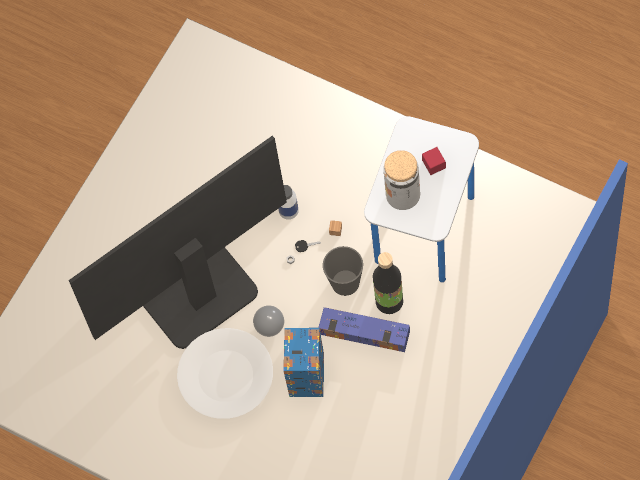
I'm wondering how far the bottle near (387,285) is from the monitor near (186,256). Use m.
0.43

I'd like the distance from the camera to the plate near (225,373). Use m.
4.85

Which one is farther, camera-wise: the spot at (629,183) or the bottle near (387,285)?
spot at (629,183)

